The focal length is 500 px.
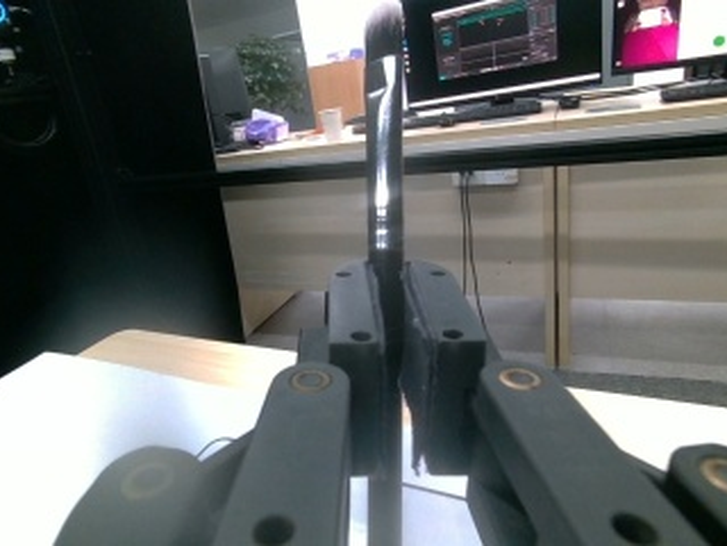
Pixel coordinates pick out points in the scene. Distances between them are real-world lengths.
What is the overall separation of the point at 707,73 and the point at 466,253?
83.2 cm

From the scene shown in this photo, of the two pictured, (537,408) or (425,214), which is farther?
(425,214)

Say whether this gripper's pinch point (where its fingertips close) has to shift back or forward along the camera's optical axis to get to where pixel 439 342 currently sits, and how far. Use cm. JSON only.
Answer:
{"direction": "back", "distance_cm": 3.8}

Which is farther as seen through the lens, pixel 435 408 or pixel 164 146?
pixel 164 146

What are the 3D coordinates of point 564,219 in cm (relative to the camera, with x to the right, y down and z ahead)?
(53.4, -14.2, 133.4)

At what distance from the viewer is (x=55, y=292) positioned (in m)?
1.425

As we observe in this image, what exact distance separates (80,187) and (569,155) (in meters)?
1.368

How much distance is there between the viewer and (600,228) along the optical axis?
131.3cm

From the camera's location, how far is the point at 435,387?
3.02 inches

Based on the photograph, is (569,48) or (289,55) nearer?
(569,48)

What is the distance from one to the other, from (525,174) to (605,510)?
1.364 meters

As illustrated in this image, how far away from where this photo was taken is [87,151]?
1356mm

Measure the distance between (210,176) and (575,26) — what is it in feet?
3.717

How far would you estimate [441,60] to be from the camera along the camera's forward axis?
1.635 m

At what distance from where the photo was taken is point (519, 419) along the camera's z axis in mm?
61

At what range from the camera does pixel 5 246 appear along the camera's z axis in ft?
4.239

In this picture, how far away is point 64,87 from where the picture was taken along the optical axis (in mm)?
1301

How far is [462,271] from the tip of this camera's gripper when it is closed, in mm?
1415

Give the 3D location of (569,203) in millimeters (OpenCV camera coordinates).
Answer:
(539, -182, 1317)

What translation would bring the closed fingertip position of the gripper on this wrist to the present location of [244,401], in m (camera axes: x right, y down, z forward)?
(-0.105, 0.102, 0.300)

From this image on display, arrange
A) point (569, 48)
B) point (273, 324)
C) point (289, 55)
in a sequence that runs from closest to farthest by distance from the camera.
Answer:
point (569, 48), point (273, 324), point (289, 55)

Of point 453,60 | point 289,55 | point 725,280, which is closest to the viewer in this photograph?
point 725,280

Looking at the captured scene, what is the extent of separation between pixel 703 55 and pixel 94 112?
1.665 metres

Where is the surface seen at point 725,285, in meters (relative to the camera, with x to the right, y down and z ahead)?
(0.900, 0.031, 1.255)

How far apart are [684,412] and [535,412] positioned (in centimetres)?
37.3

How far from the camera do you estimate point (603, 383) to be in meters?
1.441

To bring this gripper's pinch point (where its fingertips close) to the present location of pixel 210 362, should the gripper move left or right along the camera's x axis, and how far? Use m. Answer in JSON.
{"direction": "left", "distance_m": 0.170}
